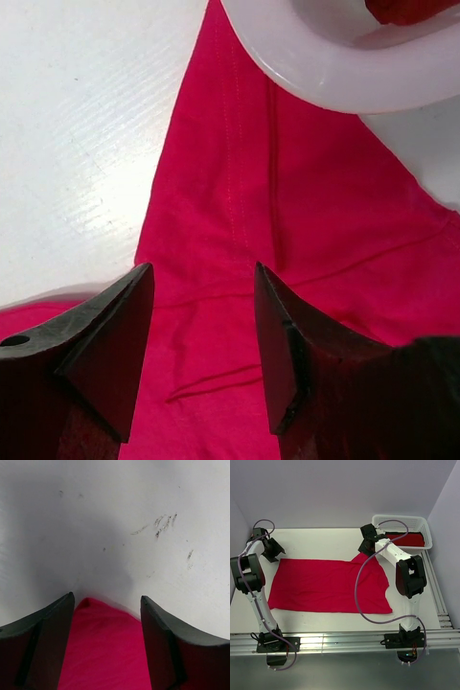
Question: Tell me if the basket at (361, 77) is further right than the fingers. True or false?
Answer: True

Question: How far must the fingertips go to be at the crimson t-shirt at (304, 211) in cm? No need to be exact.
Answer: The gap from the gripper tips to the crimson t-shirt at (304, 211) is around 8 cm.

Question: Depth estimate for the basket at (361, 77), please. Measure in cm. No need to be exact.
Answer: The range from the camera to the basket at (361, 77) is 9 cm.

